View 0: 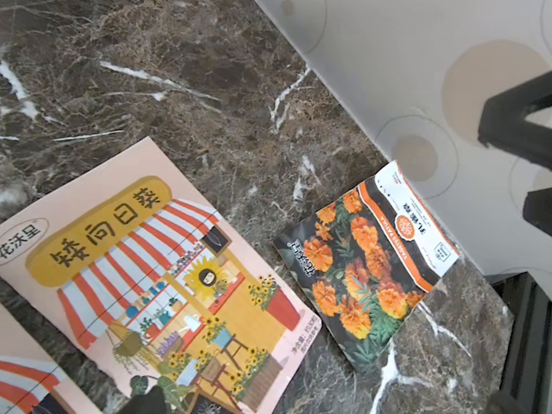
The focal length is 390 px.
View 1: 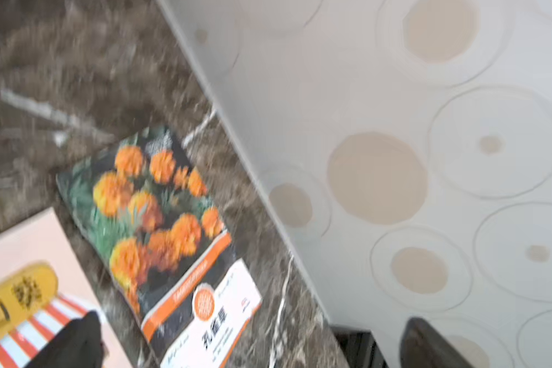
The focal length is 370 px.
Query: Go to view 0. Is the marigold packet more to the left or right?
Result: Right
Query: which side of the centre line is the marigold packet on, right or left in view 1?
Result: Left
